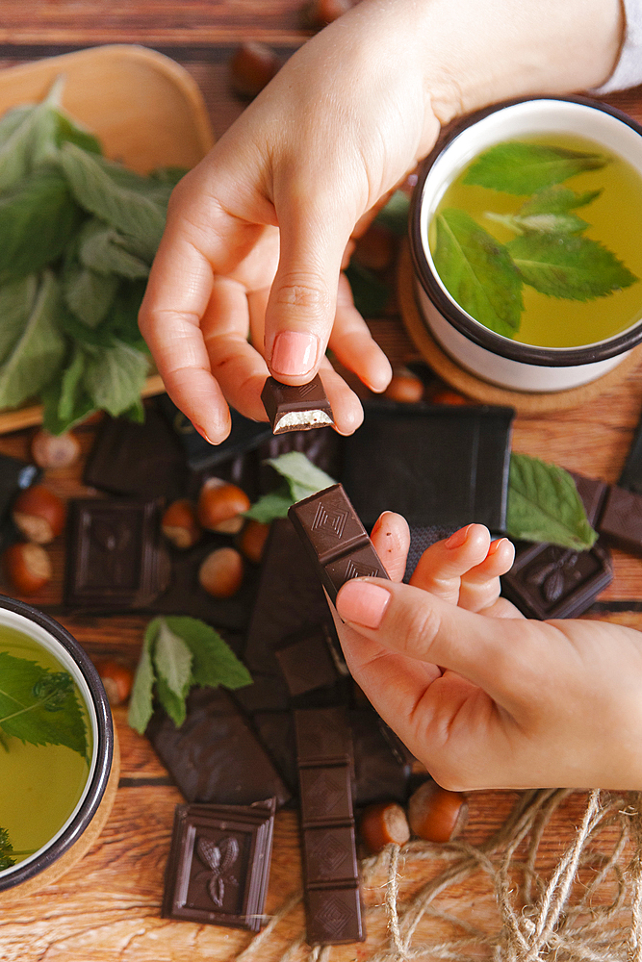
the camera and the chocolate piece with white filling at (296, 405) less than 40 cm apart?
Yes.
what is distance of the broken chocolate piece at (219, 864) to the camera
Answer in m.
0.295 m.
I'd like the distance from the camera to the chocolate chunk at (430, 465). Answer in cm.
31.8 cm.
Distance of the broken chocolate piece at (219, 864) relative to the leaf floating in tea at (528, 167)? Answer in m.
0.245 m.
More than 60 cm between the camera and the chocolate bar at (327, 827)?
No.
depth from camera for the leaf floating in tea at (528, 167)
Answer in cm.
29.9 cm.
